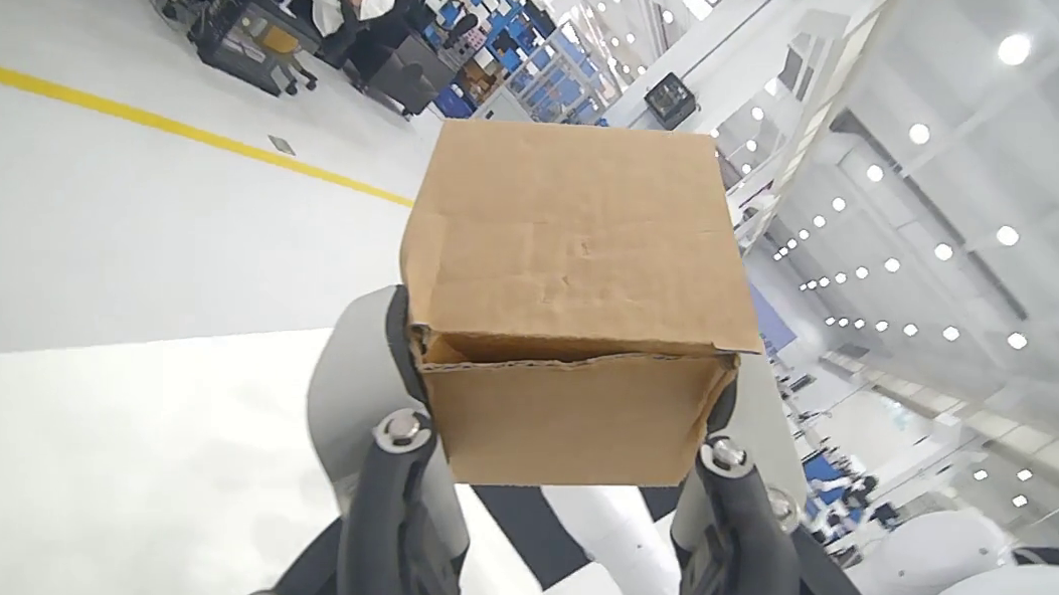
The carton is approximately 3in in width.
As far as I can tell, the carton is 4in from the camera.
